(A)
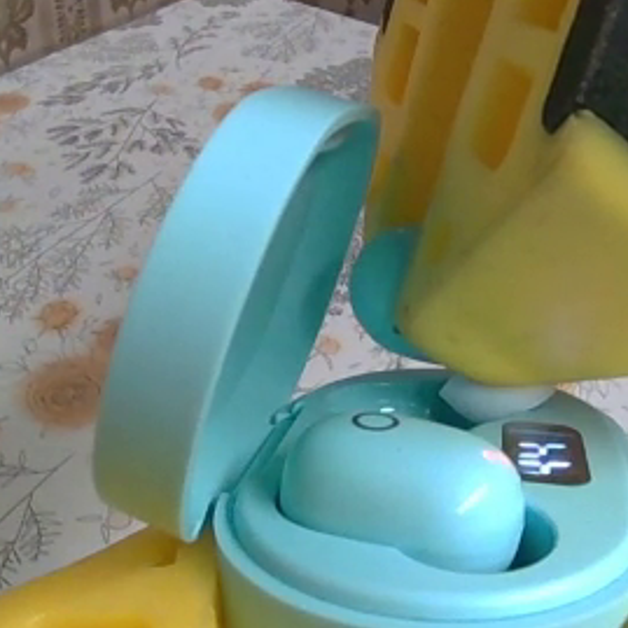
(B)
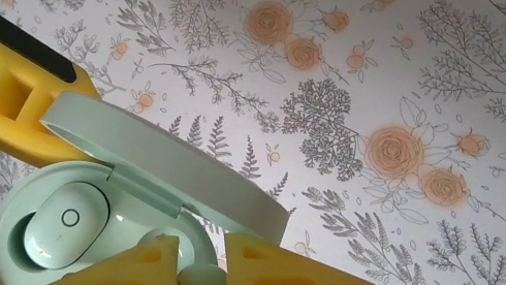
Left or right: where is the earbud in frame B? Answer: left
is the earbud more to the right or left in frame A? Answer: right
